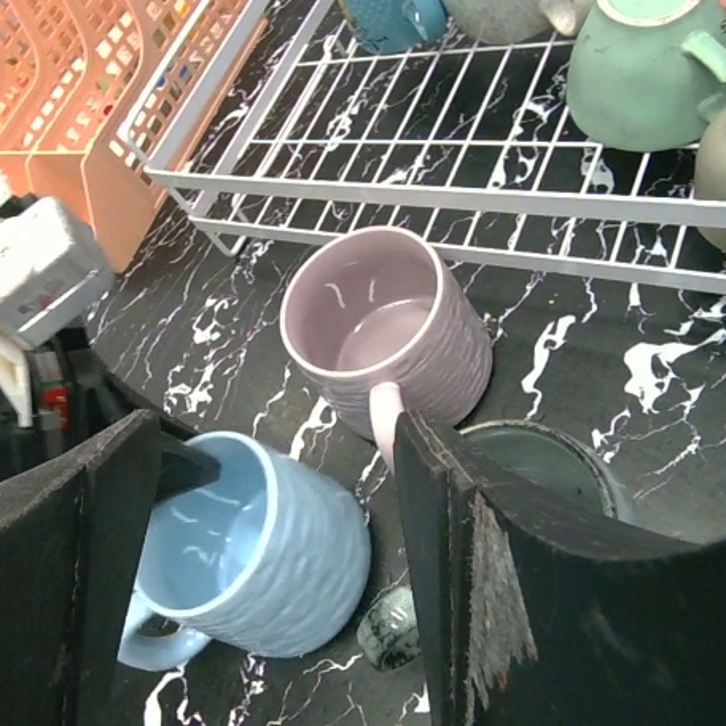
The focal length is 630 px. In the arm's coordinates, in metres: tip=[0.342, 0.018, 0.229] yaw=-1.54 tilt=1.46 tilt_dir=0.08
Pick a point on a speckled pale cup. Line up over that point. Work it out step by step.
Speckled pale cup: pixel (382, 328)
Going straight down, the gripper lands at: (474, 589)
Offset right in the picture: about -0.032 m
Offset up in the picture: about 0.162 m
Picture right, in the arm's axes = (cos(yaw), sin(yaw)) = (cos(-1.54), sin(-1.54)) = (0.031, -1.000)
Picture up, in the arm's axes = (-sin(yaw), cos(yaw)) = (1.000, 0.031)
Move = offset right * picture right + offset up * picture up = -0.032 * (0.031, -1.000) + 0.162 * (1.000, 0.031) = (0.161, 0.037) m
Goal = tip + move = (0.342, 0.018) + (0.161, 0.037) = (0.503, 0.055) m
Distance to move = sqrt(0.161^2 + 0.037^2) = 0.165 m
Lined up before the move (within 0.02 m)? 0.165 >= 0.02, so no
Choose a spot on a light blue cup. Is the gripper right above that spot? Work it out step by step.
Light blue cup: pixel (255, 559)
Going straight down, the gripper lands at: (474, 589)
Offset right in the picture: about -0.076 m
Offset up in the picture: about 0.004 m
Picture right, in the arm's axes = (cos(yaw), sin(yaw)) = (cos(-1.54), sin(-1.54)) = (0.031, -1.000)
Picture up, in the arm's axes = (-sin(yaw), cos(yaw)) = (1.000, 0.031)
Move = offset right * picture right + offset up * picture up = -0.076 * (0.031, -1.000) + 0.004 * (1.000, 0.031) = (0.002, 0.076) m
Goal = tip + move = (0.342, 0.018) + (0.002, 0.076) = (0.344, 0.094) m
Distance to move = sqrt(0.002^2 + 0.076^2) = 0.076 m
Lined up (within 0.02 m)? 0.076 >= 0.02, so no
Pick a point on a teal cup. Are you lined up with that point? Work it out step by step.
Teal cup: pixel (655, 69)
Going straight down, the gripper lands at: (474, 589)
Offset right in the picture: about 0.143 m
Offset up in the picture: about 0.209 m
Picture right, in the arm's axes = (cos(yaw), sin(yaw)) = (cos(-1.54), sin(-1.54)) = (0.031, -1.000)
Picture up, in the arm's axes = (-sin(yaw), cos(yaw)) = (1.000, 0.031)
Move = offset right * picture right + offset up * picture up = 0.143 * (0.031, -1.000) + 0.209 * (1.000, 0.031) = (0.213, -0.137) m
Goal = tip + move = (0.342, 0.018) + (0.213, -0.137) = (0.555, -0.119) m
Distance to move = sqrt(0.213^2 + (-0.137)^2) = 0.253 m
Lined up (within 0.02 m)? 0.253 >= 0.02, so no
